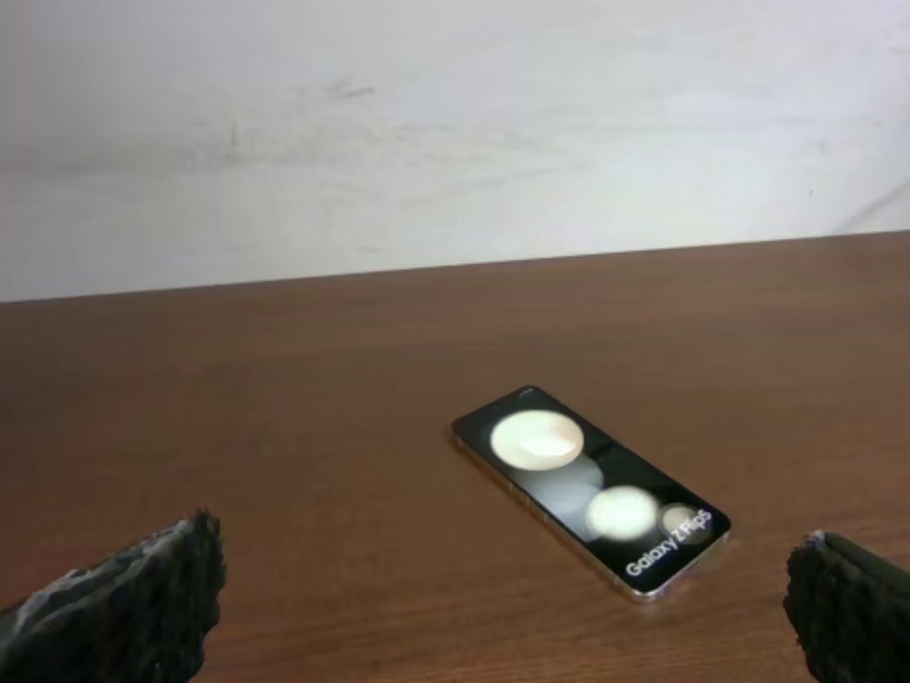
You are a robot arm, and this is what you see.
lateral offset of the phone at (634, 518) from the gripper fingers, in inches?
It's 2.4 inches to the right.
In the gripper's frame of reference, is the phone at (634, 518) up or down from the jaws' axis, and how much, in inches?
Move 5.8 inches down.
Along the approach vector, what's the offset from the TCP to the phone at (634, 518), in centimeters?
17.4 centimeters forward.
